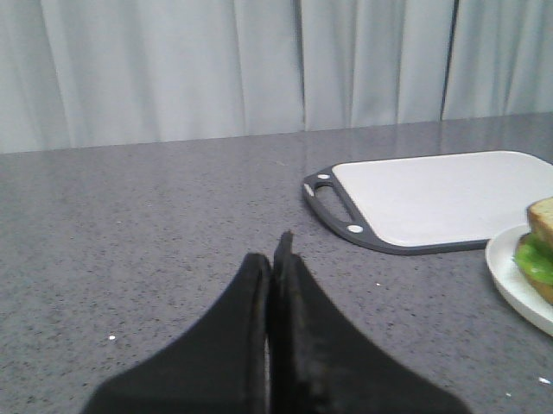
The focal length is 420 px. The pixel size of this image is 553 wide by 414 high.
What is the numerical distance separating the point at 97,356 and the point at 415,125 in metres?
0.715

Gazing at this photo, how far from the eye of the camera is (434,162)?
25.00 inches

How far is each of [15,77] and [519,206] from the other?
2.574 feet

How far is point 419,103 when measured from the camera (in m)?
0.853

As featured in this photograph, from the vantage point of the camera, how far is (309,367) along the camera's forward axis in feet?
0.222

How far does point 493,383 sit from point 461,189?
0.309 m

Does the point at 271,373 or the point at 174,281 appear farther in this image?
the point at 174,281

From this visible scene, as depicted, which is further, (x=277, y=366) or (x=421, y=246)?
(x=421, y=246)

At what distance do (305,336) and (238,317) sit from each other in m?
0.014

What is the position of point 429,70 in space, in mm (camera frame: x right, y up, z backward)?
(294, 228, -826)

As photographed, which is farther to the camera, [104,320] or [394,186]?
[394,186]

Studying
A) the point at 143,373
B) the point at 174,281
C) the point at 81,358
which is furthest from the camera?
the point at 174,281

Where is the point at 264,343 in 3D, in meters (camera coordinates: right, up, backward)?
(-0.003, -0.034, -0.093)

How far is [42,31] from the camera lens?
2.293 ft

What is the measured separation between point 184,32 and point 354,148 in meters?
0.356

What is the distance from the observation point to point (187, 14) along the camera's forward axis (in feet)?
2.373

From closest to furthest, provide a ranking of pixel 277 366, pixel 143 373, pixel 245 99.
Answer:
pixel 143 373 < pixel 277 366 < pixel 245 99

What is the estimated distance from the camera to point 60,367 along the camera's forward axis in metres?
0.305

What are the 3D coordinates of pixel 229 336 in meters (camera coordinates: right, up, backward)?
(-0.008, -0.026, -0.075)

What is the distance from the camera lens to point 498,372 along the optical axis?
28.8 centimetres

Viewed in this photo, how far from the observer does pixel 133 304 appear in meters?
0.367

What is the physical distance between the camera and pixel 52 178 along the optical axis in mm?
650

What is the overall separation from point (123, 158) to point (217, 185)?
8.78 inches
